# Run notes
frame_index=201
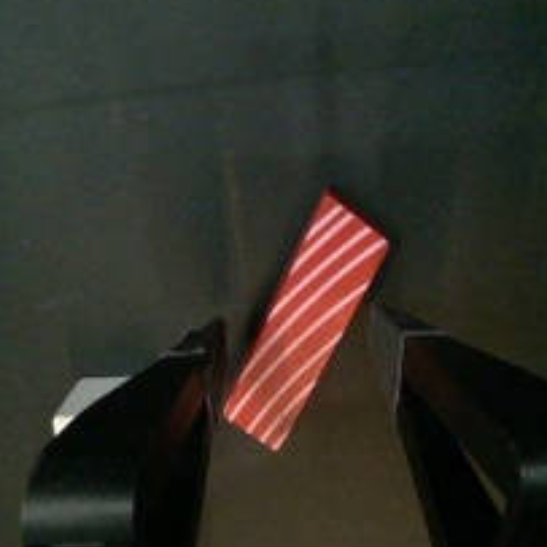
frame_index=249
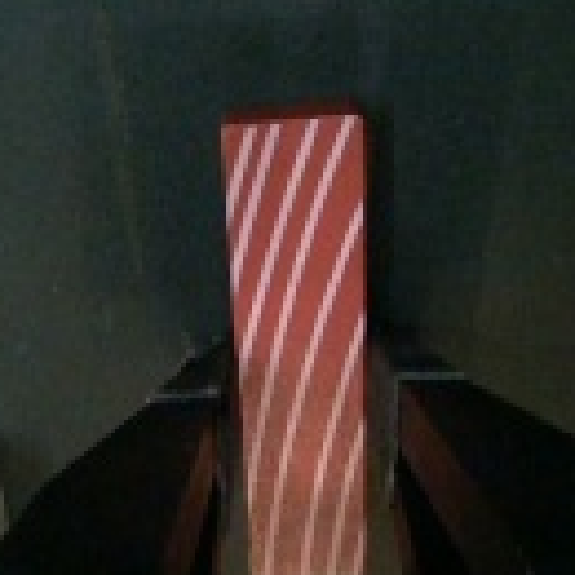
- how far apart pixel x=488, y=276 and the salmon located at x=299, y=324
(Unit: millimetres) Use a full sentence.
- As the crow flies, pixel x=488, y=276 to the salmon located at x=299, y=324 is 36 mm.
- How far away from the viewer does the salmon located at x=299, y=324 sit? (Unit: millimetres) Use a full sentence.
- The salmon located at x=299, y=324 appears at a camera distance of 127 mm.
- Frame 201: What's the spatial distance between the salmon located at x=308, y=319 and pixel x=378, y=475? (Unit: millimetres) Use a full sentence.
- distance from the salmon located at x=308, y=319 to pixel x=378, y=475 is roughly 63 mm
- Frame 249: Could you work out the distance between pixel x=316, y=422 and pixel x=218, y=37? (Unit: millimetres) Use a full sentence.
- Pixel x=316, y=422 and pixel x=218, y=37 sit about 56 mm from each other.
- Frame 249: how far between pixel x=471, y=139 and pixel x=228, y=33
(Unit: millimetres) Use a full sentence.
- The distance separating pixel x=471, y=139 and pixel x=228, y=33 is roughly 44 mm.
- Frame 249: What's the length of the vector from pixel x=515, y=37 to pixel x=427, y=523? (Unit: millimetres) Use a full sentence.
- Taking depth into account, pixel x=515, y=37 and pixel x=427, y=523 are 63 mm apart.
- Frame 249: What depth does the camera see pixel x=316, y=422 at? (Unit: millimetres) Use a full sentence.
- The estimated depth of pixel x=316, y=422 from the camera is 132 mm.
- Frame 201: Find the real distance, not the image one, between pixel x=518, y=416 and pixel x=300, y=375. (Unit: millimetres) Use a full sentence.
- A straight line from pixel x=518, y=416 to pixel x=300, y=375 would be 76 mm long.
